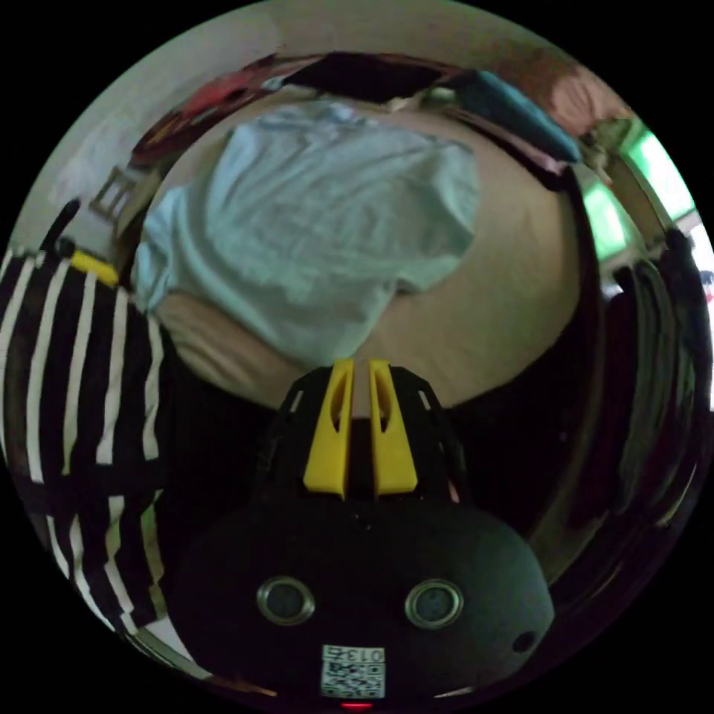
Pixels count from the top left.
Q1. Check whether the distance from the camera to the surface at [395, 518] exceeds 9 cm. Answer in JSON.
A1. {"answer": false}

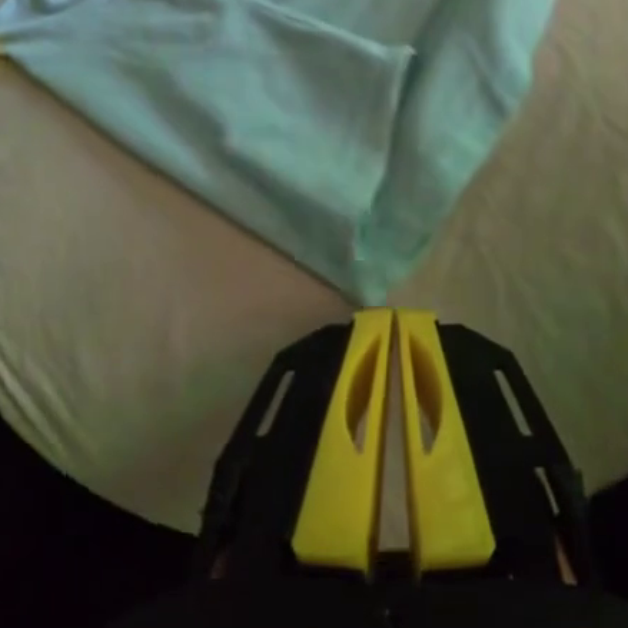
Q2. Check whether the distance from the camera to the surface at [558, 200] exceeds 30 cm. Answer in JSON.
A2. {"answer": false}

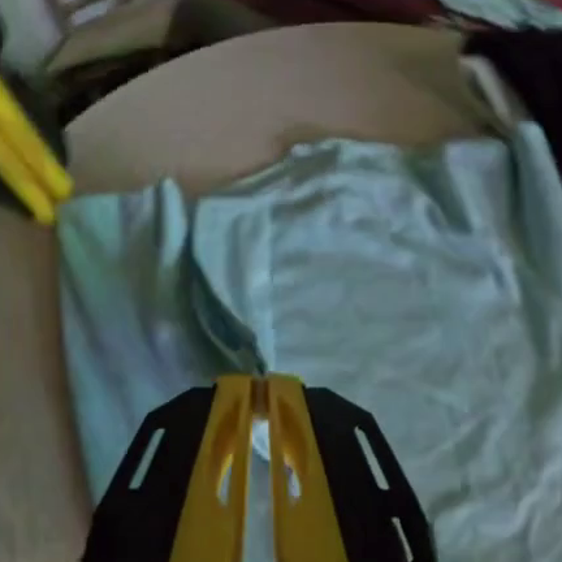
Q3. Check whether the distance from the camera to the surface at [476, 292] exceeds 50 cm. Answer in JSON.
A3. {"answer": false}

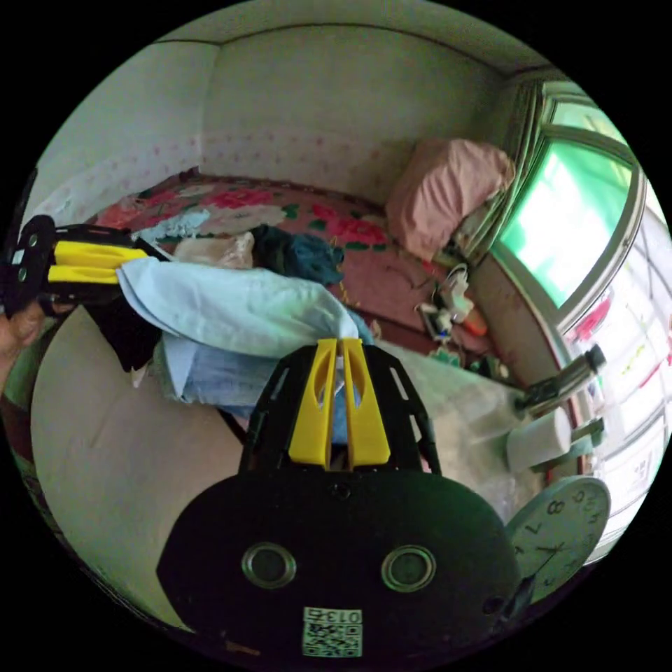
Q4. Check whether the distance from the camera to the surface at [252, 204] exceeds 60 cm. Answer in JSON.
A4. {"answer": true}

